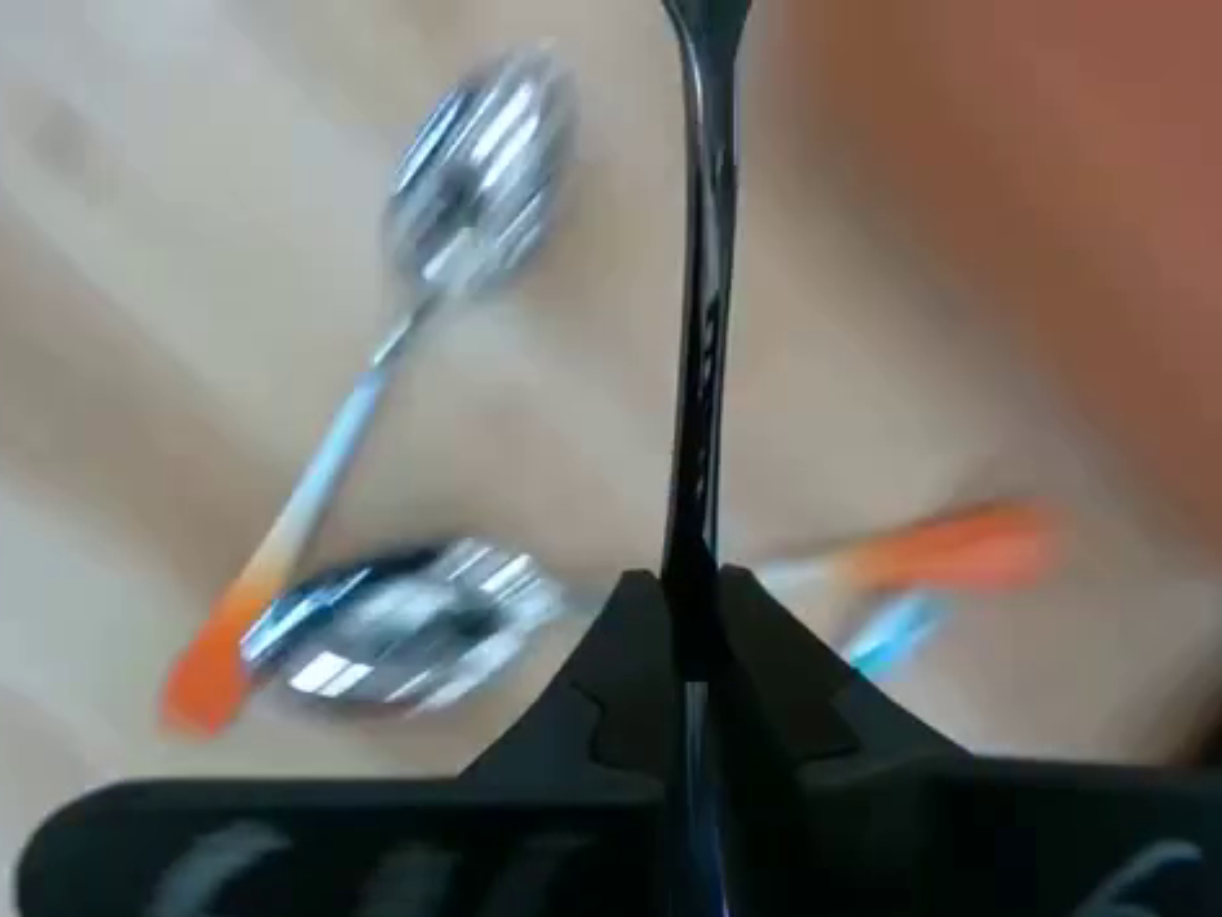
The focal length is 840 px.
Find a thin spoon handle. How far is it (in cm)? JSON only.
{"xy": [205, 693], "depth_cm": 20.2}
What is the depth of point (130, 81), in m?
0.195
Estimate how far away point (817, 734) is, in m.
0.064
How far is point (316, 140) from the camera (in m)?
0.201
